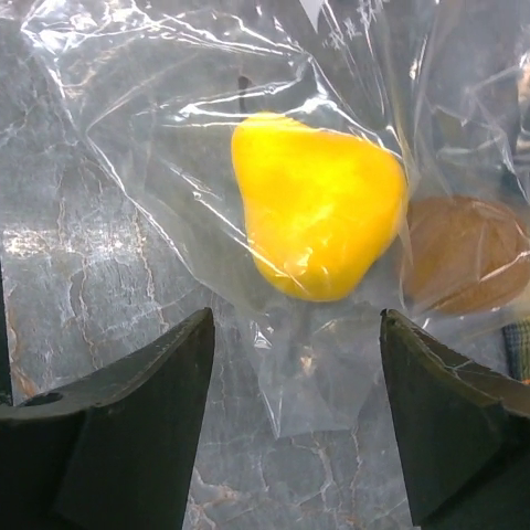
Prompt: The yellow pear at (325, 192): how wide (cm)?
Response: roughly 6.9 cm

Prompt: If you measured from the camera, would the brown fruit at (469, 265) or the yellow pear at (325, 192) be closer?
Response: That would be the yellow pear.

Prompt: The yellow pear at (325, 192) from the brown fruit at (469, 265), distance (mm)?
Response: Looks like 117 mm.

